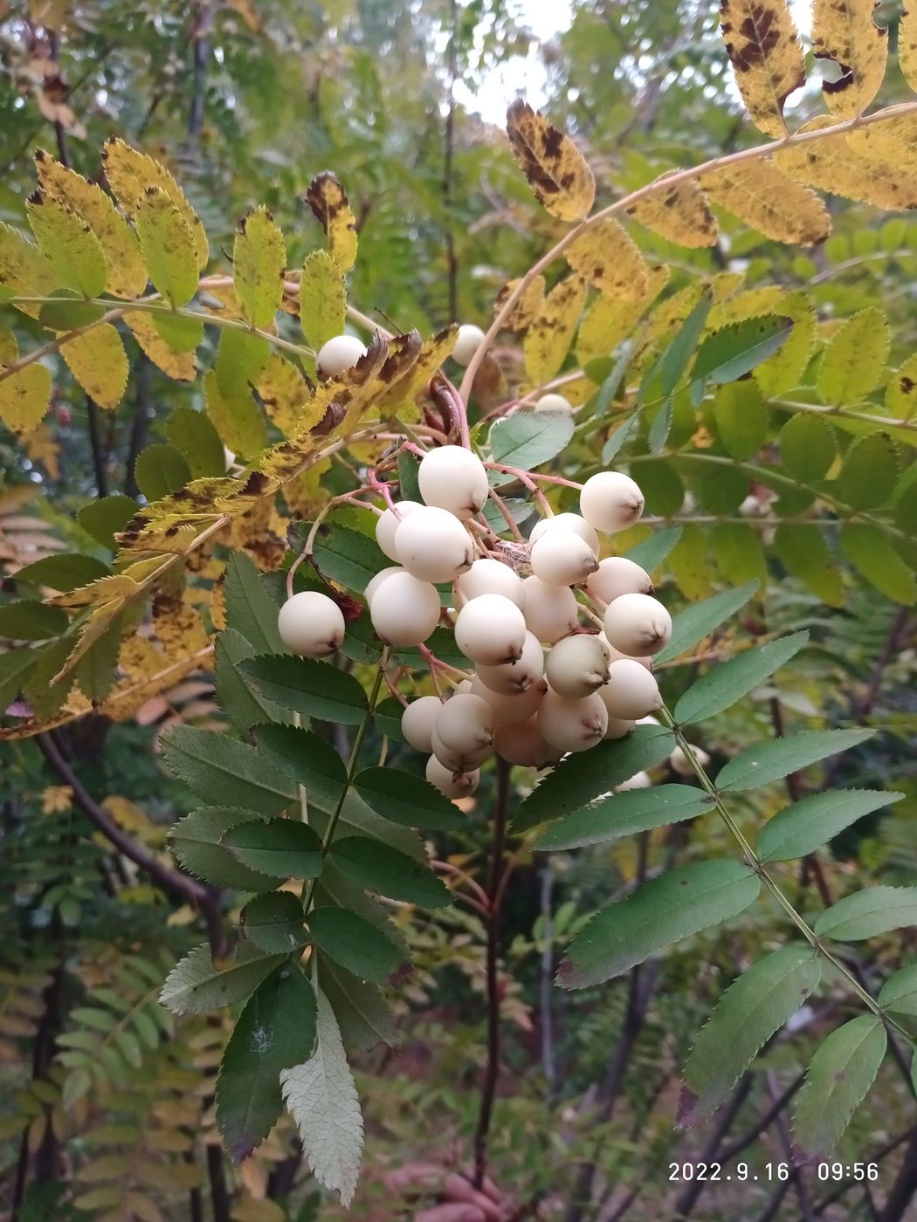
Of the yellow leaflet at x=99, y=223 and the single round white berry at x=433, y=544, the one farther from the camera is the yellow leaflet.
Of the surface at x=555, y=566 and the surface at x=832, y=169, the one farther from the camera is the surface at x=832, y=169.
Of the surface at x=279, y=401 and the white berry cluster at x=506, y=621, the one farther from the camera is the surface at x=279, y=401.
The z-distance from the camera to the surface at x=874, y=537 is 16.0 centimetres.
